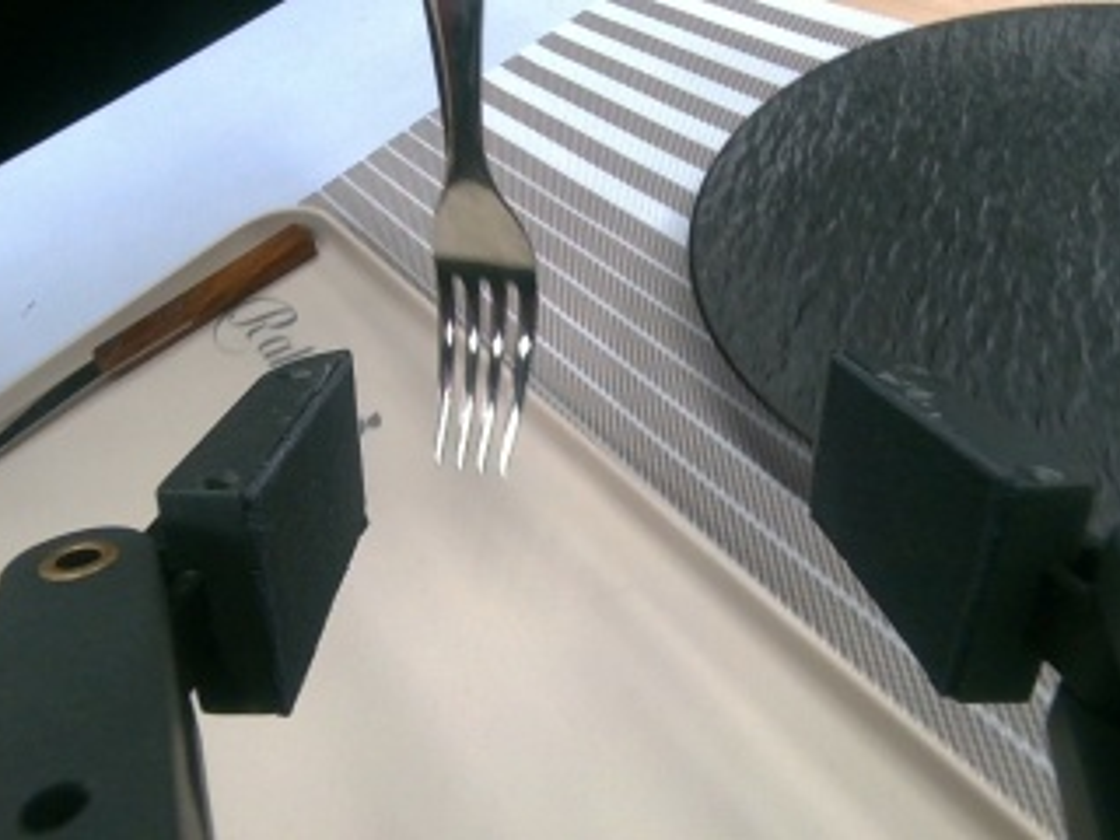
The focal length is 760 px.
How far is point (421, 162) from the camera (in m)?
0.345
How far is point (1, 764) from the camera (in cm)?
4.9
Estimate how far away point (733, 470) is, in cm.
22.0
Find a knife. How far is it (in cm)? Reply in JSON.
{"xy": [285, 250], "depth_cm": 31.2}
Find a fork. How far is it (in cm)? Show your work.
Position in the image: (481, 243)
Opposite edges: (434, 238), (525, 236)
Size in the image = √((525 - 434)² + (238 - 236)²) = 91 px
True size ≈ 1.9 cm
Distance = focal length × true size / size in the image = 760 × 1.9 / 91 = 15.9 cm
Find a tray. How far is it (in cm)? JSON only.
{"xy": [568, 687], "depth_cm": 19.3}
